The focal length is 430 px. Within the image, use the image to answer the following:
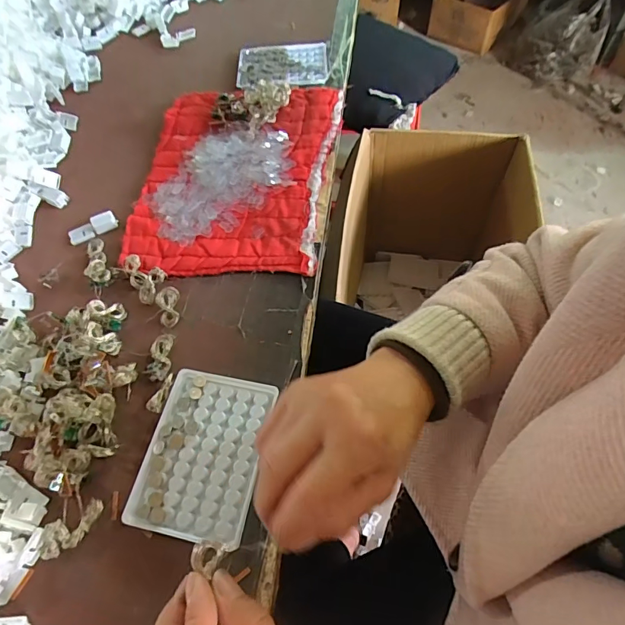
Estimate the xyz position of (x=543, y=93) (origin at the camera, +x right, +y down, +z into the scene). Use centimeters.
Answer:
(91.7, -87.0, 170.4)

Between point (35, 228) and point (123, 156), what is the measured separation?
5.64 inches

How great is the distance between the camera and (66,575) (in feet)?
1.077

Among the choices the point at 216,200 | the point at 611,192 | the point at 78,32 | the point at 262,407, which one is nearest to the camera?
the point at 262,407

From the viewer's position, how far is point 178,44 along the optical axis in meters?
0.691

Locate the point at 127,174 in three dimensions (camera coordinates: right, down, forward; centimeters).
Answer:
(-23.5, -17.6, 54.6)

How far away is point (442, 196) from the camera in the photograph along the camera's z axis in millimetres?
1047

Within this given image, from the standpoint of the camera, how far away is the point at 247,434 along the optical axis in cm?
36.1

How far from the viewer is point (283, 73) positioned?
24.63 inches

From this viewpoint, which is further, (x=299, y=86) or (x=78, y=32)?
(x=78, y=32)

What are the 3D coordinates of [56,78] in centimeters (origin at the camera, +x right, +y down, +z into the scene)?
(-37.8, -34.5, 63.4)

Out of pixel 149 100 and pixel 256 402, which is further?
pixel 149 100

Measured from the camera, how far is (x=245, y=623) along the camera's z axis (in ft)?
0.656

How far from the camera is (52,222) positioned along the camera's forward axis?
0.519 meters

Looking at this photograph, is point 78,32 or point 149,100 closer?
point 149,100

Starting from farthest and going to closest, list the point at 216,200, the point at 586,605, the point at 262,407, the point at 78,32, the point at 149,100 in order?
the point at 78,32, the point at 149,100, the point at 216,200, the point at 262,407, the point at 586,605

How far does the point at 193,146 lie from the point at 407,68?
2.326 feet

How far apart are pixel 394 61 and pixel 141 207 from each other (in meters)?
0.774

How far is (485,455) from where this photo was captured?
0.925 feet

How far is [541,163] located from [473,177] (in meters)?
0.669

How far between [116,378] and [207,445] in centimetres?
10.0

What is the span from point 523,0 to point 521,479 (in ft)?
7.613

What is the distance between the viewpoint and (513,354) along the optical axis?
1.061 feet
